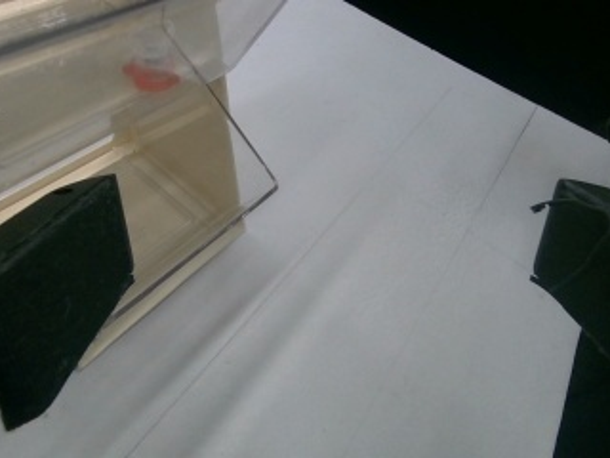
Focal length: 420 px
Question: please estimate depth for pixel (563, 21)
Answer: Approximately 0.801 m

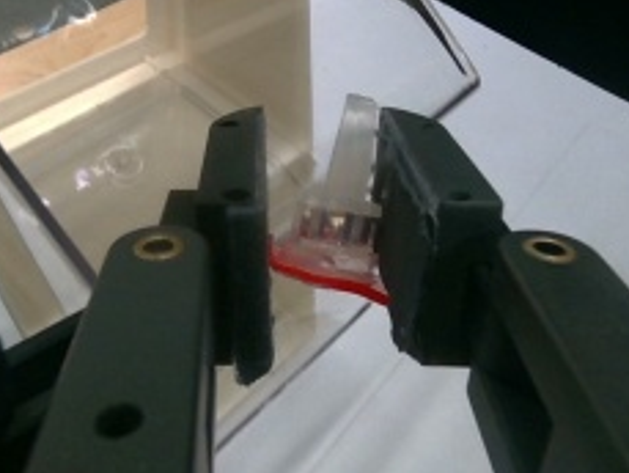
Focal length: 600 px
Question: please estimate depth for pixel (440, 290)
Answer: Approximately 0.089 m

